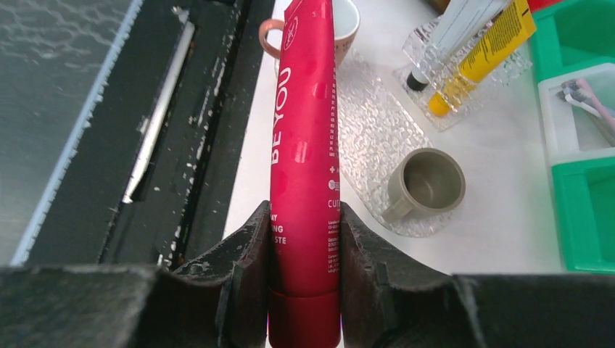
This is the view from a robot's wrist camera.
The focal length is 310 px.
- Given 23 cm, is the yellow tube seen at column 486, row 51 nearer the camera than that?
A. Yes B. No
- B
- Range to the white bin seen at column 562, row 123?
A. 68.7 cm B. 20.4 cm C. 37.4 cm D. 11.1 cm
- C
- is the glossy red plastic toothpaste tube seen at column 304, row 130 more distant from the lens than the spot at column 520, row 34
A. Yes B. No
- B
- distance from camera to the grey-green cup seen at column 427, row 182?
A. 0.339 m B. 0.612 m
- A
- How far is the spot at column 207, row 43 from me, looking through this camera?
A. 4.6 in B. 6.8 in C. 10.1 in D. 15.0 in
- D
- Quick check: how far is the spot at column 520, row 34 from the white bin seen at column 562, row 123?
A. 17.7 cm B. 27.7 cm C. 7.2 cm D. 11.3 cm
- A
